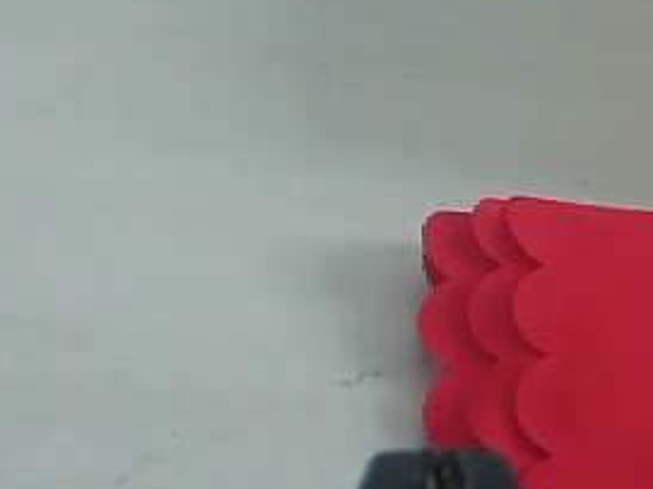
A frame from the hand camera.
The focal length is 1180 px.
the surface at [340, 155] distance to camera - 49.4 cm
the surface at [357, 429] distance to camera - 36.8 cm
the surface at [189, 114] distance to camera - 51.5 cm
the surface at [32, 160] distance to camera - 48.1 cm
the surface at [302, 420] distance to camera - 37.1 cm
the surface at [396, 283] distance to camera - 42.7 cm
the surface at [232, 49] camera distance - 56.2 cm
d(the surface at [32, 160], the surface at [396, 283]) - 15.8 cm
